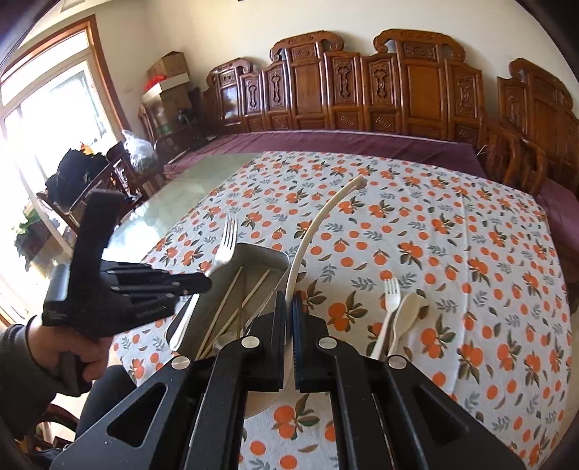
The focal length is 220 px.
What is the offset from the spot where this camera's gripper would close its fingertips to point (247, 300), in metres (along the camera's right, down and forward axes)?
(-0.067, 0.055, 0.216)

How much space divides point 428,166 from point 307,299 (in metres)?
0.522

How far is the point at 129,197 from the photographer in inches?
45.06

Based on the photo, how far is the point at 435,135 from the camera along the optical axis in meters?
0.887

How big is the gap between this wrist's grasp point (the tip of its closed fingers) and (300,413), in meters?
0.187

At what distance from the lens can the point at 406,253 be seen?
343 mm

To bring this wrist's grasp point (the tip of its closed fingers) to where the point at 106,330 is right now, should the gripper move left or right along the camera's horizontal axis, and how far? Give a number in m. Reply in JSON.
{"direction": "left", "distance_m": 0.131}

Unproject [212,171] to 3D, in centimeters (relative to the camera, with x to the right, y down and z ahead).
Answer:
(-29.5, -28.1, 79.9)

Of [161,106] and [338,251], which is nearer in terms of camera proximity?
[338,251]

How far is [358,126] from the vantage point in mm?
1118

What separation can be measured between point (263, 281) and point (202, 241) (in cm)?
20.9

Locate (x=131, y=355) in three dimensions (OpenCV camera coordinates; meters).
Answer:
(-0.294, 0.210, 0.301)

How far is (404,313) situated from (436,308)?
60mm

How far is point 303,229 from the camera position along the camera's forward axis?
442mm

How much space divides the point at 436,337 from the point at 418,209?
0.276 meters

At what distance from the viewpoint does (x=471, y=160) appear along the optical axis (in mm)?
691

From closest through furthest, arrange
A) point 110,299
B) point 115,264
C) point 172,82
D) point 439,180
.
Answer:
point 110,299
point 115,264
point 439,180
point 172,82

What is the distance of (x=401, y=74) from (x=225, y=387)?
53.19 inches

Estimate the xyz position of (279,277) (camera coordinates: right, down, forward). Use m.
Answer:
(-0.014, 0.056, 0.365)

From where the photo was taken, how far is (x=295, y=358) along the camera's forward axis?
0.075 meters

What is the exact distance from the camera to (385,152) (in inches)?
33.69

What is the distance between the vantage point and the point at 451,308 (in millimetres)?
252

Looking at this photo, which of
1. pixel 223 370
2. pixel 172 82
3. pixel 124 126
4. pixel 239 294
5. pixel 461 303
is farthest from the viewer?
pixel 124 126

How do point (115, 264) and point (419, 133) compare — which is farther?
point (419, 133)

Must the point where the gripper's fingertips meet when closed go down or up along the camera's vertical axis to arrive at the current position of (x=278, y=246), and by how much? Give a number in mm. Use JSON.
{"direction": "up", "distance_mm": 31}

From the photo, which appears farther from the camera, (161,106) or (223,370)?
(161,106)

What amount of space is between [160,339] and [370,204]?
0.496 m
